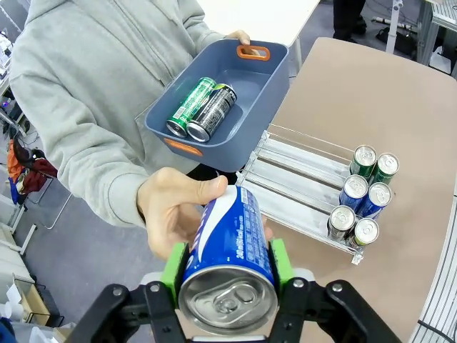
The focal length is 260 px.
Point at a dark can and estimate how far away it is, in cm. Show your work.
Pixel: (211, 113)
Edge pixels: (202, 106), (222, 120)
Size in the image = sqrt((222 - 202)^2 + (120 - 106)^2) = 24 px
Physical size: about 4.8 cm
Depth = focal length * physical size / size in the image = 260 * 4.8 / 24 = 52.0 cm
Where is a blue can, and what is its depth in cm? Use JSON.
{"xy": [354, 189], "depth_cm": 47.4}
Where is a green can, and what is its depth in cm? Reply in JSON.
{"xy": [176, 124], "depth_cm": 47.9}
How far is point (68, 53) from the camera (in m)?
0.380
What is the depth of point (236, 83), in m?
0.564
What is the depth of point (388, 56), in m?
0.768
